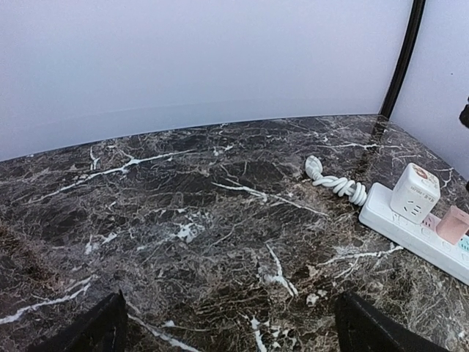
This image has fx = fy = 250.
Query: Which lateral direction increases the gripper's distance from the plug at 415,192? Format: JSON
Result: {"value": "left"}
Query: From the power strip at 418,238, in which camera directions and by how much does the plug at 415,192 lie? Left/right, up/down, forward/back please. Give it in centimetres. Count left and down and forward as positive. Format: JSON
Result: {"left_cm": 1.1, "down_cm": -6.3, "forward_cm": 0.0}
